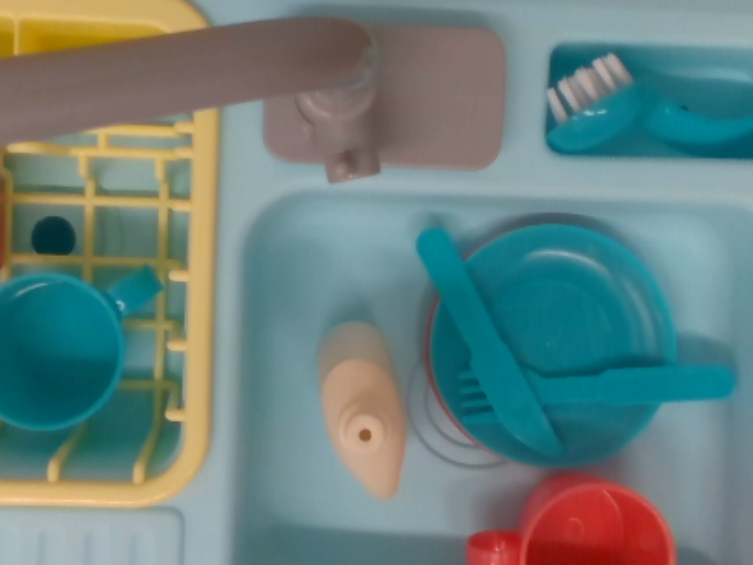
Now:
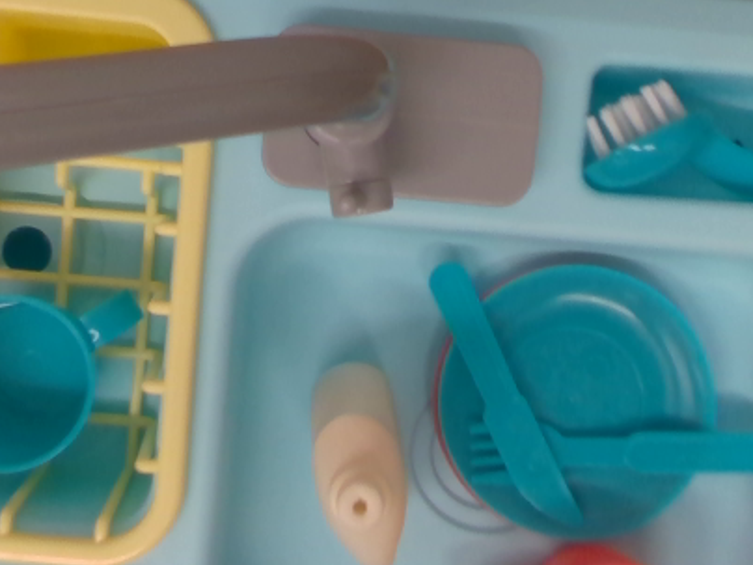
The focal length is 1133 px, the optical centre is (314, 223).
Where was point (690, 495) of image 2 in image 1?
[658, 422]
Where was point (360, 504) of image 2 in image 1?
[365, 432]
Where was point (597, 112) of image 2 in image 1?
[555, 84]
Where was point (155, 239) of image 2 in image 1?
[169, 220]
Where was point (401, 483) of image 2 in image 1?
[400, 420]
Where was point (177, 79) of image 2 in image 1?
[203, 57]
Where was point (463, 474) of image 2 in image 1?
[455, 416]
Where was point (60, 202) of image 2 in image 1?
[82, 192]
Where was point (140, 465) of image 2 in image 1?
[169, 415]
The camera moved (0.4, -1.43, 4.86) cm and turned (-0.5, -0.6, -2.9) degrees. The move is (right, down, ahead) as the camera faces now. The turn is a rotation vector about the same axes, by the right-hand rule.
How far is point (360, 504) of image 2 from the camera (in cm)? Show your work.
Match in image 1: (365, 432)
Lens distortion: small
Without the rotation = (365, 432) rotated by (0.5, 0.6, 2.9) degrees = (366, 425)
Disparity in y = 425 - 504 = -79 px
Pixels from centre = 425 - 223 = 202 px
Depth = (focal length * move down - pixels from centre * move ahead) / disparity = (1133 * (-1.43) - 202 * 4.86) / (-79) = (-1620.19 - 981.72) / (-79) = -2601.91 / (-79) = 32.9 cm
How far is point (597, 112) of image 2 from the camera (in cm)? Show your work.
Match in image 1: (555, 84)
Lens distortion: small
Without the rotation = (555, 84) rotated by (0.5, 0.6, 2.9) degrees = (575, 86)
Disparity in y = 86 - 112 = -26 px
Pixels from centre = 86 - 223 = -137 px
Depth = (focal length * move down - pixels from centre * move ahead) / disparity = (1133 * (-1.43) - (-137) * 4.86) / (-26) = (-1620.19 - (-665.82)) / (-26) = -954.37 / (-26) = 36.7 cm
